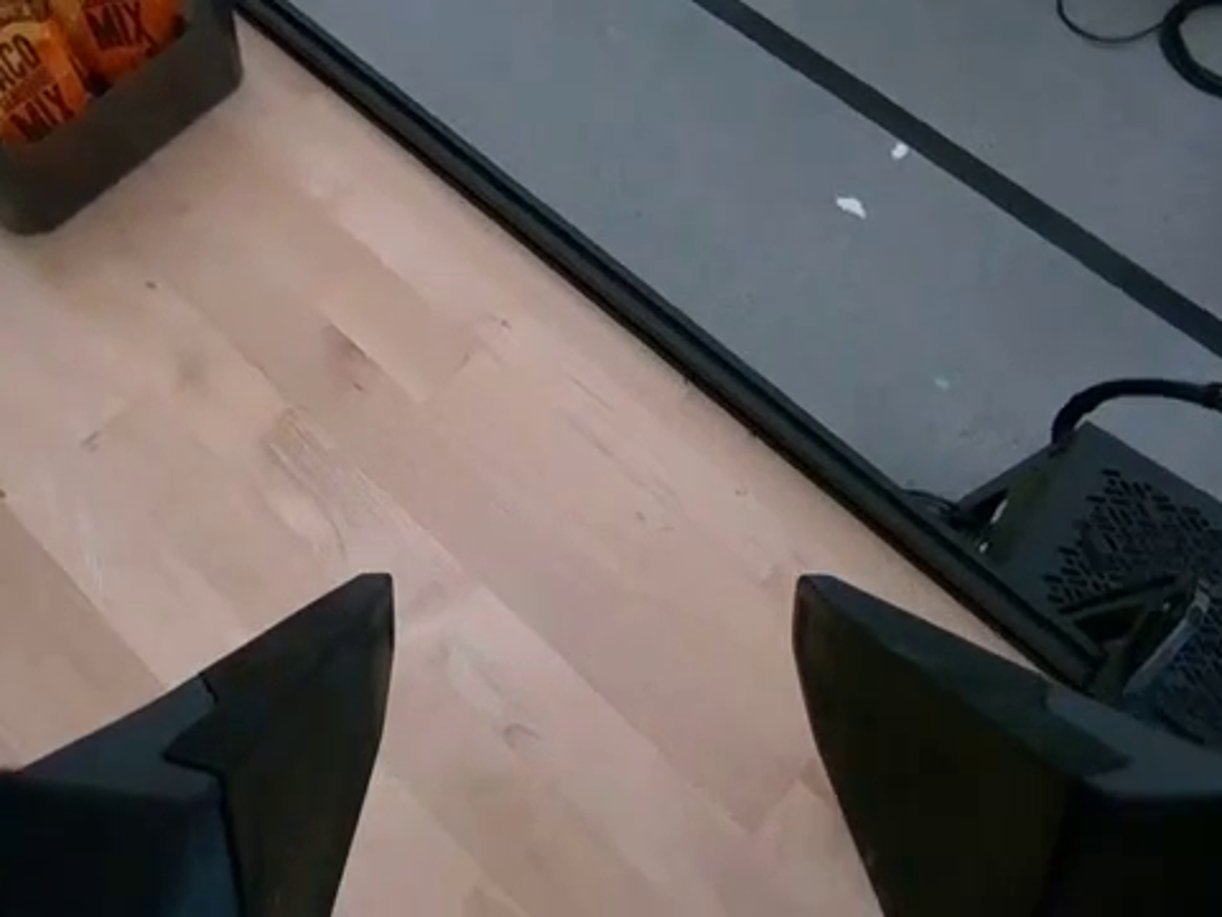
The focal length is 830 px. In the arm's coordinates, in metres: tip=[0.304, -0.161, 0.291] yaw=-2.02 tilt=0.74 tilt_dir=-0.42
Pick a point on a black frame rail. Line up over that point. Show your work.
Black frame rail: at (716, 383)
Spot straight below the gripper: (556, 740)
Offset right in the image ≈ 0.088 m
Offset up in the image ≈ 0.180 m
Image right, in the arm's axes = (cos(yaw), sin(yaw)) = (cos(-2.02), sin(-2.02)) = (-0.434, -0.901)
Image up, in the arm's axes = (-sin(yaw), cos(yaw)) = (0.901, -0.434)
Move = offset right · image right + offset up · image up = 0.088 · (-0.434, -0.901) + 0.180 · (0.901, -0.434) = (0.124, -0.157) m
Goal = tip + move = (0.304, -0.161) + (0.124, -0.157) = (0.428, -0.318) m
Distance to move = √(0.124² + (-0.157)²) = 0.200 m
Already lined up (within 0.02 m)? 0.200 ≥ 0.02, so no
